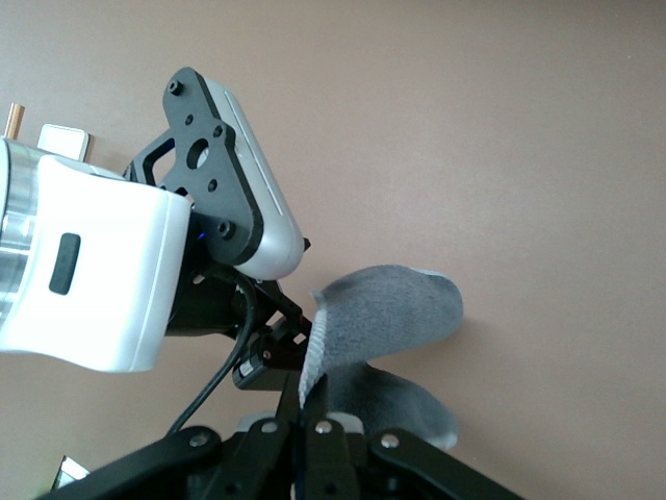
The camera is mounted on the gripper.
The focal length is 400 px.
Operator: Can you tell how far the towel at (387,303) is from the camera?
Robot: The camera is 0.202 metres from the towel at (387,303).
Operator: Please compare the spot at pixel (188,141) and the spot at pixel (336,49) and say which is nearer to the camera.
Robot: The nearer one is the spot at pixel (188,141).
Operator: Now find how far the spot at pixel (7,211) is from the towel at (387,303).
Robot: Straight line: 0.159 metres.
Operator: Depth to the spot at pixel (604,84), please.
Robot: Depth: 0.451 metres.
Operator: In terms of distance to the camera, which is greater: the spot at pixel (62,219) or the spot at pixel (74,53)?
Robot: The spot at pixel (74,53).
